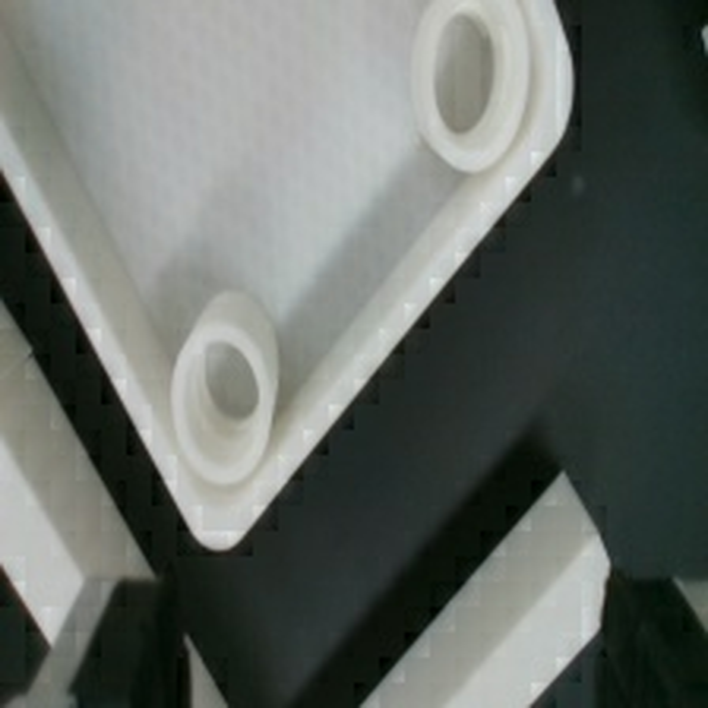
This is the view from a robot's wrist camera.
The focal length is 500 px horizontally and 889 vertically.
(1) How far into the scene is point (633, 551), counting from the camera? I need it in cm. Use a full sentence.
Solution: The camera is separated from point (633, 551) by 21.5 cm.
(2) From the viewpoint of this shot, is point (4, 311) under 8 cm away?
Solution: No
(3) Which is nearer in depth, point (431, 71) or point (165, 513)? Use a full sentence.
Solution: The nearer to the camera, of point (431, 71) and point (165, 513), is point (431, 71).
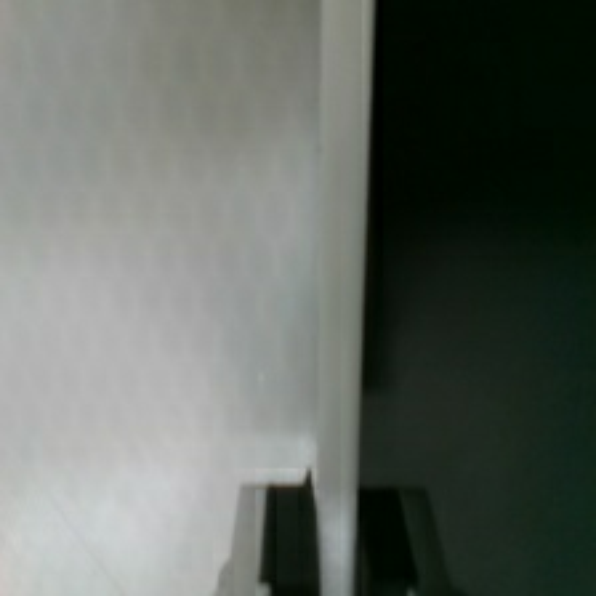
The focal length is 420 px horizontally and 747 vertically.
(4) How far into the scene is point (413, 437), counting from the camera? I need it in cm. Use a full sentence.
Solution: The camera is separated from point (413, 437) by 11.5 cm.
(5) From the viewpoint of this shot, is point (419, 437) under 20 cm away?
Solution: Yes
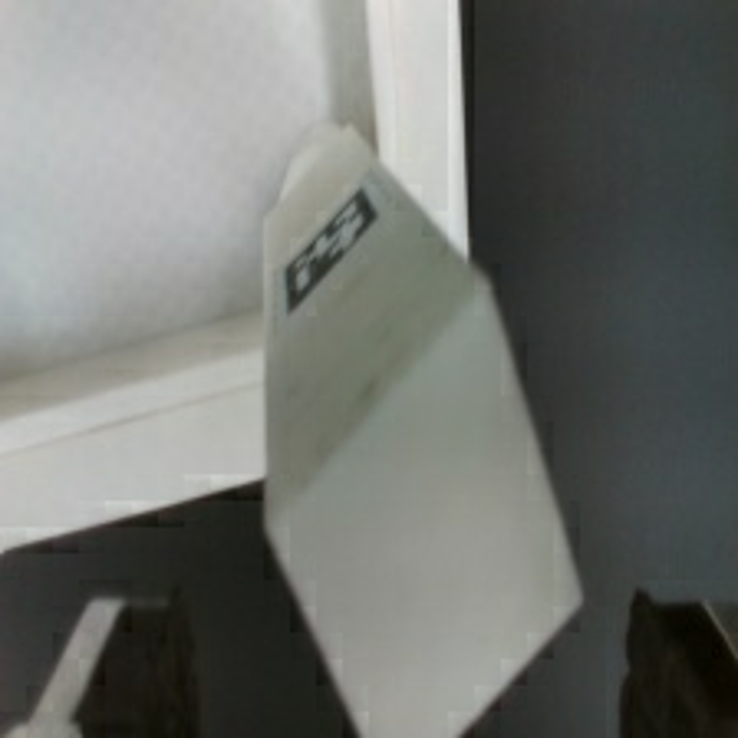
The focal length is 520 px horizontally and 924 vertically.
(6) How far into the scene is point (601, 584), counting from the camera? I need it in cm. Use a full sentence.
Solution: The camera is separated from point (601, 584) by 24.6 cm.
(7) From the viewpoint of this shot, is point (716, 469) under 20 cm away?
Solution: No
